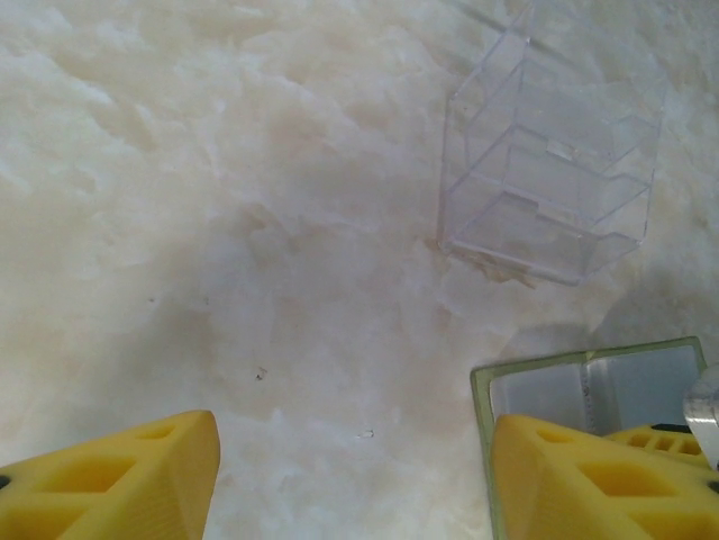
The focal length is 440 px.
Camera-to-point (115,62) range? 18.6 cm.
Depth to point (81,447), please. 7.3 cm.
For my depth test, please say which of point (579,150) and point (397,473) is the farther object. Point (579,150).
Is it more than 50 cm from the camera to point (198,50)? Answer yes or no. No.
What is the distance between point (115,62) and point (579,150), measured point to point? 28.3 cm.
